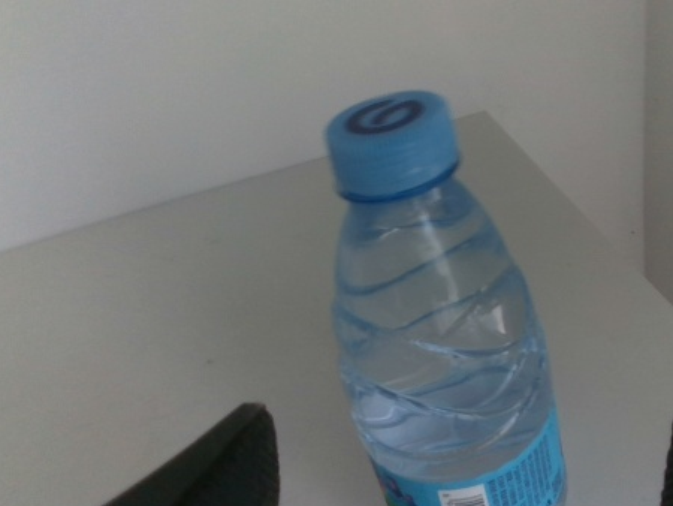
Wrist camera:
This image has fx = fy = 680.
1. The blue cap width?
3.0 centimetres
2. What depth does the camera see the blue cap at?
15.3 centimetres
